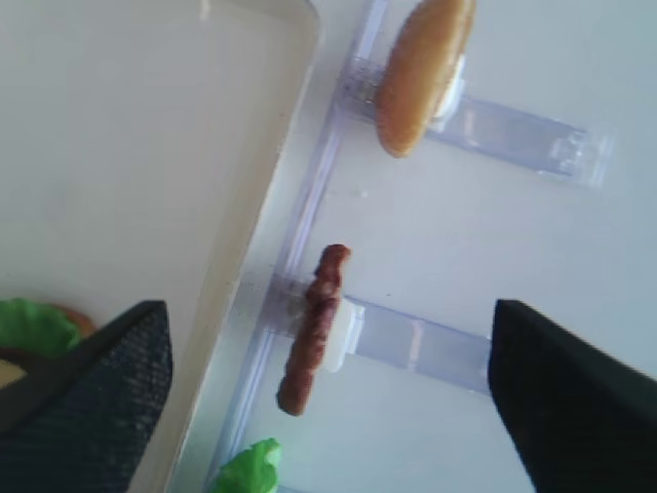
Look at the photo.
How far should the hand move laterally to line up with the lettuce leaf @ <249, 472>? 4.4 centimeters left
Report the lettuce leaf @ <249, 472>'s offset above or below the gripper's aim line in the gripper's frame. 16.1 centimeters down
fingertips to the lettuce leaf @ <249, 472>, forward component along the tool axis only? approximately 10.8 centimeters
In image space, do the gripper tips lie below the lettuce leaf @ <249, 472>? no
